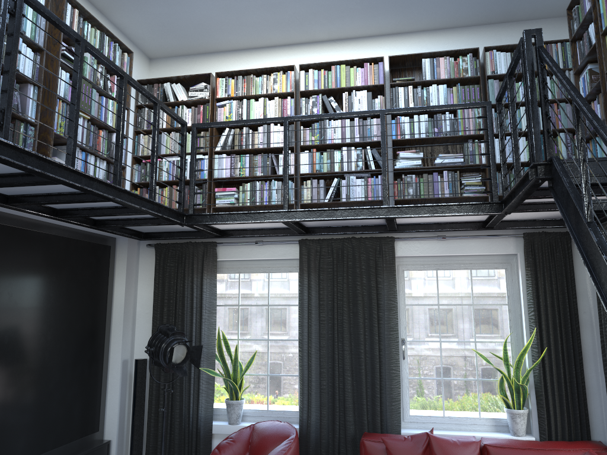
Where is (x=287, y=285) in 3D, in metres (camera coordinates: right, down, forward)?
(-0.17, 0.82, 5.39)

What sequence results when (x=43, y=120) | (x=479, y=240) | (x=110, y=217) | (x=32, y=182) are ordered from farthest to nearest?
(x=479, y=240) → (x=110, y=217) → (x=43, y=120) → (x=32, y=182)

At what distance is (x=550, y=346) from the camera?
4551mm

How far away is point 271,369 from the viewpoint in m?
5.27

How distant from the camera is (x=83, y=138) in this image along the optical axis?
4.27 m

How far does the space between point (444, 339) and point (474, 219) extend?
118cm

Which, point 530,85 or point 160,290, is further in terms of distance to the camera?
point 160,290

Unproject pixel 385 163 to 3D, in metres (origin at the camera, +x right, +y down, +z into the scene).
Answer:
(0.68, -0.36, 4.32)

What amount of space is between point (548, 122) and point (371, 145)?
7.45 feet

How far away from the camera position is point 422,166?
5.18m

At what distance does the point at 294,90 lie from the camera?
5301mm

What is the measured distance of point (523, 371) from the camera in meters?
4.79

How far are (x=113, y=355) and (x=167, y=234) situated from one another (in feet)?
4.29

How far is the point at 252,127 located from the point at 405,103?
5.18 ft

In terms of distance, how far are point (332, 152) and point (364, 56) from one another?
3.87 ft

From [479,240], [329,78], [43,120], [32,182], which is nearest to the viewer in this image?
[32,182]

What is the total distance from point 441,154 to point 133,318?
11.5 feet

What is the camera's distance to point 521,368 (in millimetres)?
4800

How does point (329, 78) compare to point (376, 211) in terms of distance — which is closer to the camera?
point (376, 211)

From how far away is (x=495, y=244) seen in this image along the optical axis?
4.92 m

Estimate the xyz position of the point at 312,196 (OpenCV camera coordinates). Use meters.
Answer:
(0.08, -0.10, 5.09)

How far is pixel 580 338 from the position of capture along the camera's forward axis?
458 centimetres

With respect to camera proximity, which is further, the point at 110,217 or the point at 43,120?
the point at 110,217
